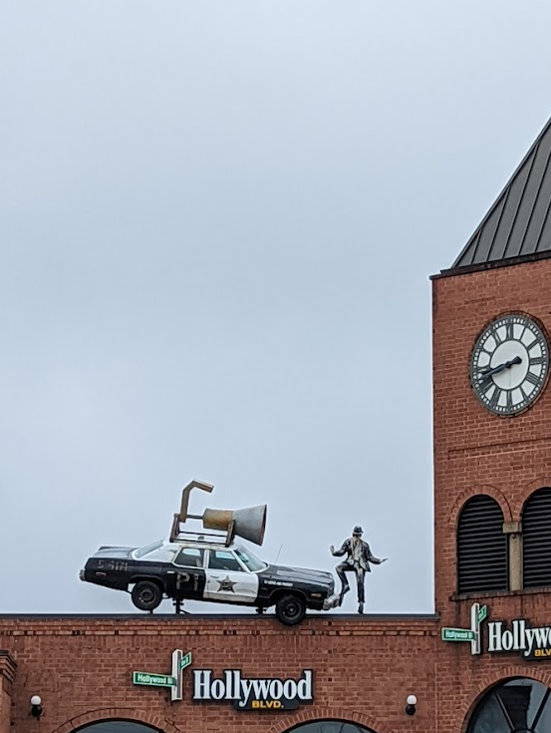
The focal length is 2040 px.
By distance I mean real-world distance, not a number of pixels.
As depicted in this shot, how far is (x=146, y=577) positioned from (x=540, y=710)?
8394 millimetres

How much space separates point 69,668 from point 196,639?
2615 millimetres

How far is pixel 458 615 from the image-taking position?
4099cm

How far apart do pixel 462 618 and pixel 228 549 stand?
16.4 feet

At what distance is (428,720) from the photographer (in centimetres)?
4060

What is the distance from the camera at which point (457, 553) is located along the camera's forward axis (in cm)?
4160

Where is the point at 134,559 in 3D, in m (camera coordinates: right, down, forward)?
(-2.89, 3.95, 41.75)

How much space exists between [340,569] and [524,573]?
4065 millimetres

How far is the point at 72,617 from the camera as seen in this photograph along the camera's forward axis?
41336 millimetres

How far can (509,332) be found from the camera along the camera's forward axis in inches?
1642

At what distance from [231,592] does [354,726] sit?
143 inches

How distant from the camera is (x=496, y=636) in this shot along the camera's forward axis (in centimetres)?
4016

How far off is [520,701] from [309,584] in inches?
192

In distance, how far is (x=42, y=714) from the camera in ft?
134

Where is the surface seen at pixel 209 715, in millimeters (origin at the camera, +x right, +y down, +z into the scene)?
(-1314, 6982, 40892)

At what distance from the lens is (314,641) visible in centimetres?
4118

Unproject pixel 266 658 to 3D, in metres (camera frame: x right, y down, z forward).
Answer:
(-0.18, 5.89, 41.16)

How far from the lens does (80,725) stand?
40.9 m
